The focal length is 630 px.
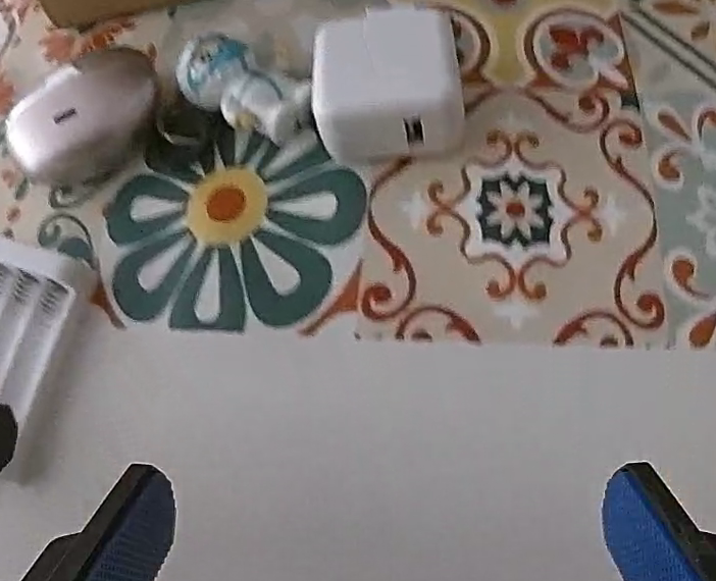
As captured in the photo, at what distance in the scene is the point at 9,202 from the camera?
0.220m

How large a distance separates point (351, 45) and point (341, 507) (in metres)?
0.136

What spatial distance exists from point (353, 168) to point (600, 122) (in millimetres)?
85

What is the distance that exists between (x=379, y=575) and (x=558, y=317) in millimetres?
87

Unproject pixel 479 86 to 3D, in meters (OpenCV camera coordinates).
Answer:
(0.042, -0.071, 0.208)

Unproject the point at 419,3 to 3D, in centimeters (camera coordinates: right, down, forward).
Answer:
(2.3, -11.2, 22.7)

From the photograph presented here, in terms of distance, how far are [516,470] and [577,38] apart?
15.7 centimetres

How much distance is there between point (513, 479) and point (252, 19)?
7.76 inches

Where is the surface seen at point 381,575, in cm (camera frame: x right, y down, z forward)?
(0.6, 7.5, 15.3)

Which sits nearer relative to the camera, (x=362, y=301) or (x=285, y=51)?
(x=362, y=301)

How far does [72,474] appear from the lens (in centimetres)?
17.4

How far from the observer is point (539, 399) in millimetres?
165

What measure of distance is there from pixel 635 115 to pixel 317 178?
4.36 inches

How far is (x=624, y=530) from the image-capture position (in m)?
0.098

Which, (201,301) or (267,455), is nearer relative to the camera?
(267,455)

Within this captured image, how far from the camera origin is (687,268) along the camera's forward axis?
173mm

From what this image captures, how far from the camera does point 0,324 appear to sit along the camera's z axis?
191mm

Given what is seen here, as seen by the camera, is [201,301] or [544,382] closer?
[544,382]

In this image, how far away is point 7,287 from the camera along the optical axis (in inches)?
7.66

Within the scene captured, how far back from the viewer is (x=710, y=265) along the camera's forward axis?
17.2 cm

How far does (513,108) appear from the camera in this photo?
0.664 ft

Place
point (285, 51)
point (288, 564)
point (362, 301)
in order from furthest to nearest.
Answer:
point (285, 51)
point (362, 301)
point (288, 564)

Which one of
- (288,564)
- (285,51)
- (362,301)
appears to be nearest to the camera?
(288,564)
